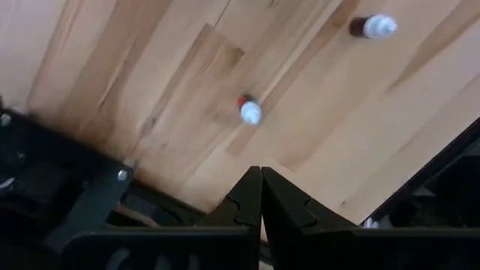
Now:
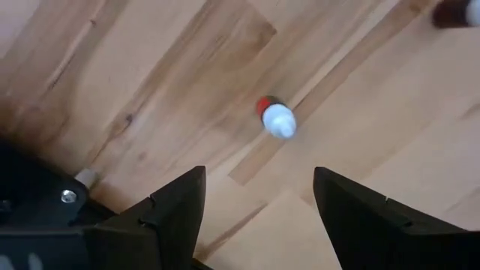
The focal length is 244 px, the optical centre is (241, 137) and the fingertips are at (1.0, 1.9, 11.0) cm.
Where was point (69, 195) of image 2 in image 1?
[123, 174]
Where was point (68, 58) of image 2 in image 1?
[110, 86]
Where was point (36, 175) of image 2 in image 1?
[100, 163]
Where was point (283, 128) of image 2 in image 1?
[252, 118]
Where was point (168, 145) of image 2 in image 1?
[181, 135]
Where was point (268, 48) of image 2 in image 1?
[240, 64]
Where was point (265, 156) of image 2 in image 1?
[248, 136]
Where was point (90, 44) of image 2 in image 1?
[124, 75]
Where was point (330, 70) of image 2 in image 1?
[283, 74]
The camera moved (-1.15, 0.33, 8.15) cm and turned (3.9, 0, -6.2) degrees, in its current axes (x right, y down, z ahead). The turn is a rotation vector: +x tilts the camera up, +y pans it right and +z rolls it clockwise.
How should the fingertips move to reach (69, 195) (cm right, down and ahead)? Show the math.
Same point in image 1: (123, 174)
Lens distortion: small
With the camera's turn undone = (123, 174) rotated by (-3.9, 0, 6.2) degrees = (117, 178)
Parallax in x = 117 - 69 = 48 px
Pixels from centre = 117 - 241 = -124 px
Depth = (focal length * move right - pixels from centre * move ahead) / parallax = (244 * (-1.15) - (-124) * 8.15) / 48 = (-280.6 - (-1010.6)) / 48 = 730 / 48 = 15.2 cm
Right of the camera: about -10.9 cm
Down from the camera: about 3.7 cm
Offset = (right, down, depth) - fingertips = (-10.9, 3.7, 15.2) - (1.0, 1.9, 11.0) = (-11.9, 1.8, 4.2) cm
If I closed now, would that point be between the fingertips? no
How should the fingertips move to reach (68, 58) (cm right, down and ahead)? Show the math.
Same point in image 1: (110, 86)
Lens distortion: small
With the camera's turn undone = (110, 86) rotated by (-3.9, 0, 6.2) degrees = (117, 90)
Parallax in x = 117 - 68 = 49 px
Pixels from centre = 117 - 241 = -124 px
Depth = (focal length * move right - pixels from centre * move ahead) / parallax = (244 * (-1.15) - (-124) * 8.15) / 49 = (-280.6 - (-1010.6)) / 49 = 730 / 49 = 14.9 cm
Right of the camera: about -10.8 cm
Down from the camera: about -4.9 cm
Offset = (right, down, depth) - fingertips = (-10.8, -4.9, 14.9) - (1.0, 1.9, 11.0) = (-11.8, -6.8, 3.9) cm
If I closed now, would that point be between the fingertips? no
